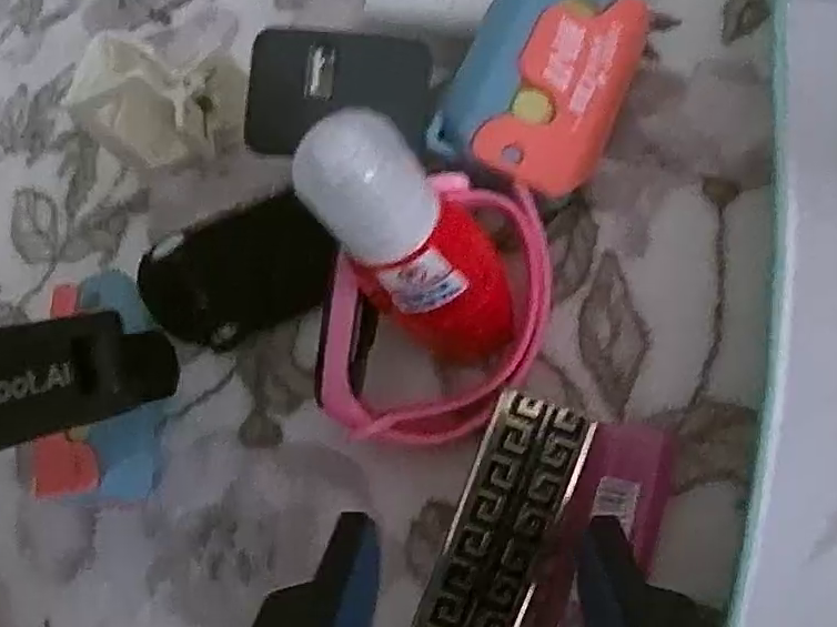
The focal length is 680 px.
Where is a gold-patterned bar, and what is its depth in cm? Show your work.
Pixel: (535, 444)
Opposite edges: (437, 562), (530, 598)
Size in the image = √((530 − 437)² + (598 − 562)²) = 100 px
Actual size ≈ 2.0 cm
Distance from the camera = focal length × actual size ÷ size in the image = 680 × 2.0 ÷ 100 = 13.6 cm
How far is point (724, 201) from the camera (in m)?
0.16
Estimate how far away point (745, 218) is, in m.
0.16
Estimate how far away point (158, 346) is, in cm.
17.5
